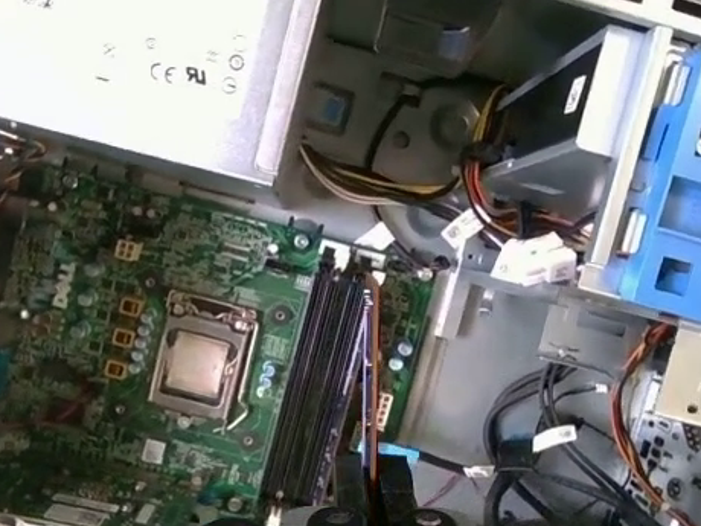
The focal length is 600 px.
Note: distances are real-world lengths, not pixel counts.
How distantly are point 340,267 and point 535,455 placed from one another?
0.506ft

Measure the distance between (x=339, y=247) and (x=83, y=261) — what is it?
143 mm

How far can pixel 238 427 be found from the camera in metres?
0.34

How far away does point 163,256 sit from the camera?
13.14 inches

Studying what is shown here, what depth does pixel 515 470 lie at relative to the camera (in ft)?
1.10

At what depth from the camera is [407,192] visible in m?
0.34

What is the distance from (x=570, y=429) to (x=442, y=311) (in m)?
0.10

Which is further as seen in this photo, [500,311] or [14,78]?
[500,311]

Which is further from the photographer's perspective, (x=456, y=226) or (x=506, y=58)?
(x=456, y=226)

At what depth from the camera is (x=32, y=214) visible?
32.6cm

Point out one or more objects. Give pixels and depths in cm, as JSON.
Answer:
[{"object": "green motherboard", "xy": [95, 302], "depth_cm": 33.1}, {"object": "shiny square chip", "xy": [200, 363], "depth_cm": 33.2}]

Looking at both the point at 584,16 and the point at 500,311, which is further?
the point at 500,311

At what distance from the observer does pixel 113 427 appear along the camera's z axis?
335 millimetres

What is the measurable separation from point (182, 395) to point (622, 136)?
25.4cm

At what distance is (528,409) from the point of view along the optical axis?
1.205 ft

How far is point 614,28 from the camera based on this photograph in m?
0.20

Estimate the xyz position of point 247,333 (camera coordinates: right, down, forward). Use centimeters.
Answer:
(-5.8, 4.0, 33.6)

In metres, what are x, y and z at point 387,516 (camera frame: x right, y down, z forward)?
(0.008, 0.054, 0.126)
